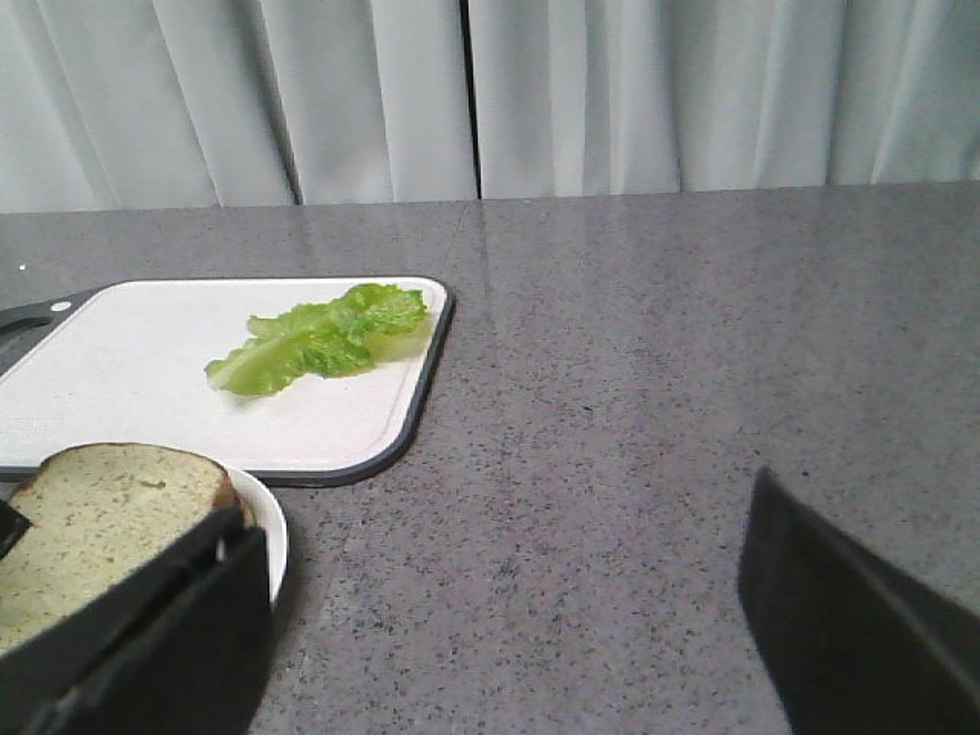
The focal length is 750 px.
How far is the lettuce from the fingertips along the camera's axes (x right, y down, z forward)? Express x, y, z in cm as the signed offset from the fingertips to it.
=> (-11.9, -4.0, 40.5)
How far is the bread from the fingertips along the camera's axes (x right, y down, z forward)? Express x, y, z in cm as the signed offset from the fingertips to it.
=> (-18.4, 4.3, 24.9)
